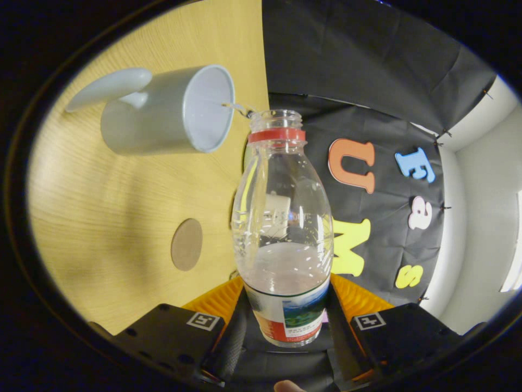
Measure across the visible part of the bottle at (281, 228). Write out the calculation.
True span: about 5.9 cm
Edge pixels: (232, 233), (332, 224)
Span in the image = sqrt((332 - 232)^2 + (233 - 224)^2) = 100 px
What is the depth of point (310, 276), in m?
0.10
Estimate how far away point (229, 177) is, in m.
0.46
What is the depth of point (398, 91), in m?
0.72
